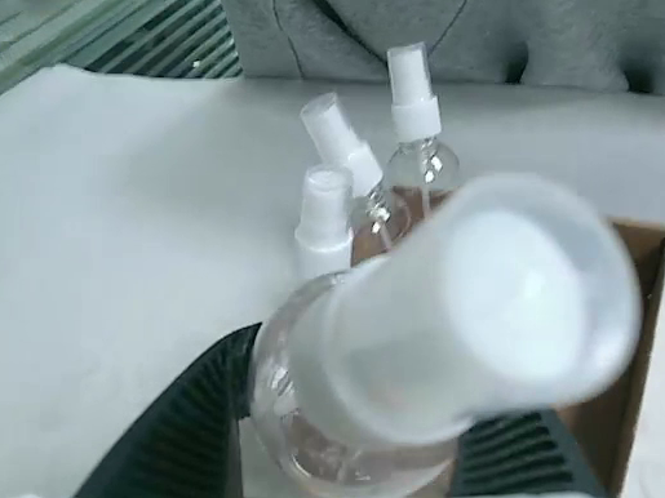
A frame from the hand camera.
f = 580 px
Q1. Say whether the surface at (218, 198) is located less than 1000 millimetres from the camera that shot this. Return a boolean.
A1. True

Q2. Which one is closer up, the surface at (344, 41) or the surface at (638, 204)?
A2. surface at (638, 204)

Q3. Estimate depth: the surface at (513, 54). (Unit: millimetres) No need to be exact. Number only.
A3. 410

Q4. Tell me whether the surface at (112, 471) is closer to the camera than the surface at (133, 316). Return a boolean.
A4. True

